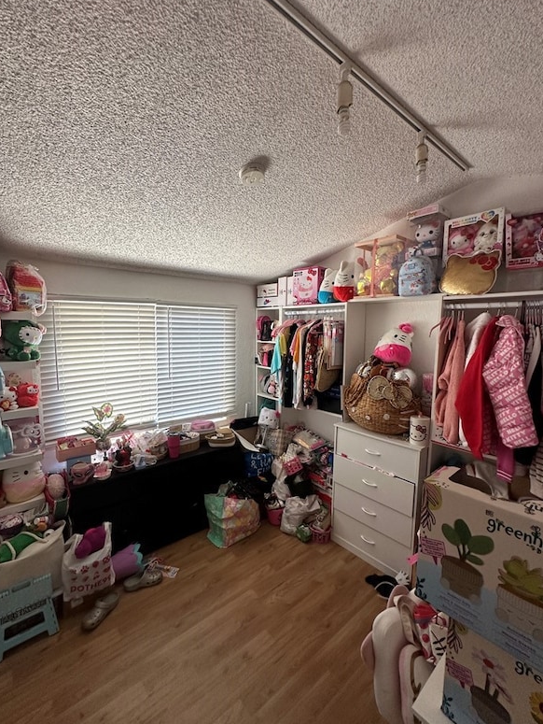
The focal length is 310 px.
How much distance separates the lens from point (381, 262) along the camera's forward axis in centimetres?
212

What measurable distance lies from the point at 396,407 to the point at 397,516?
68cm

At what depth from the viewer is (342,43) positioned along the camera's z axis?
91 centimetres

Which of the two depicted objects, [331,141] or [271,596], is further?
[271,596]

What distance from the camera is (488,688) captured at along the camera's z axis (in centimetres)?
63

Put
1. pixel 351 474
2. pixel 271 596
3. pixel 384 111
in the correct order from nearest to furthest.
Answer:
pixel 384 111 < pixel 271 596 < pixel 351 474

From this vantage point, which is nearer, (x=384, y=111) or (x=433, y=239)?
(x=384, y=111)

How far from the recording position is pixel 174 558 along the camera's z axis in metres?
2.15

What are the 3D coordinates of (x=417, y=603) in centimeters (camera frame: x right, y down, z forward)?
(46, 76, 99)

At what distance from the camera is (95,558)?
174 cm

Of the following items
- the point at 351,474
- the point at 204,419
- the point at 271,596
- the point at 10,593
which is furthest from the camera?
the point at 204,419

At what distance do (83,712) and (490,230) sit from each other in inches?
117

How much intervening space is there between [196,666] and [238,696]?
0.24 meters

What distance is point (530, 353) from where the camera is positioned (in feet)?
4.90

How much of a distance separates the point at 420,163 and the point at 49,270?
2259mm

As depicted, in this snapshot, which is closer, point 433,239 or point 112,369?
point 433,239

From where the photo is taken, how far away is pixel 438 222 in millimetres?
1910

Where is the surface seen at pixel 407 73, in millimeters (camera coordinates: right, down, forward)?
(445, -951, 1018)

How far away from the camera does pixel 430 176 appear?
168cm

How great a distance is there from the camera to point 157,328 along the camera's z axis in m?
2.59

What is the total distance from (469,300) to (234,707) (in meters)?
2.28

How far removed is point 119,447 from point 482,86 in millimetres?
2724

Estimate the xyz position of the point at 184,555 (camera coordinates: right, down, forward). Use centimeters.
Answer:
(-63, 137, 218)
